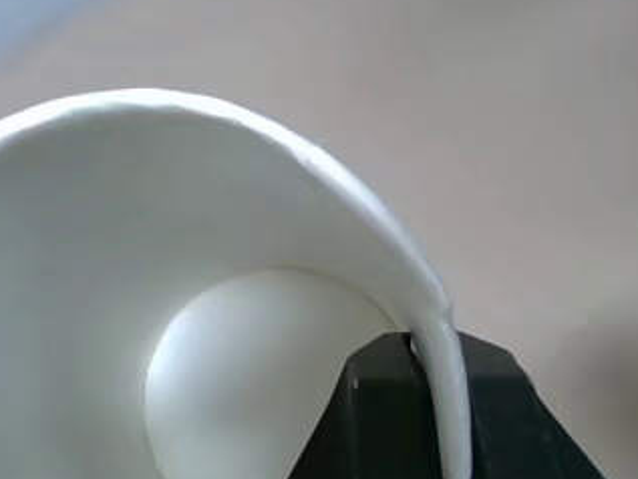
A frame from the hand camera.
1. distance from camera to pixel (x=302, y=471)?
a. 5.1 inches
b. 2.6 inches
b
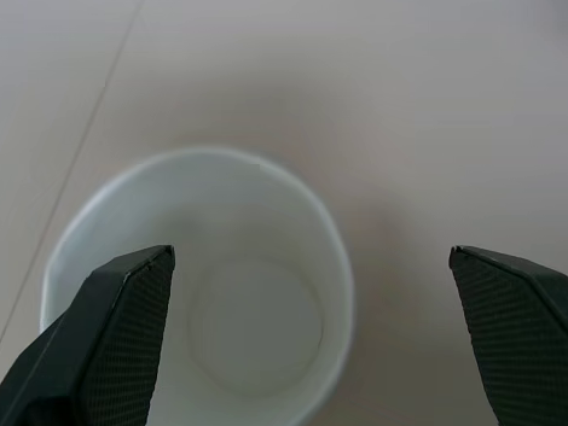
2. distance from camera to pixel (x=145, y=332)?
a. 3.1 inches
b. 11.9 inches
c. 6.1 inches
a
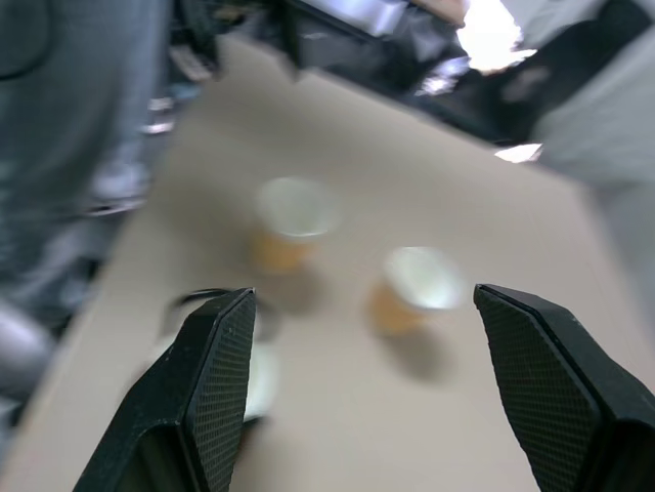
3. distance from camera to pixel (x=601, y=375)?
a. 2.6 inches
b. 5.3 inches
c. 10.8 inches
a
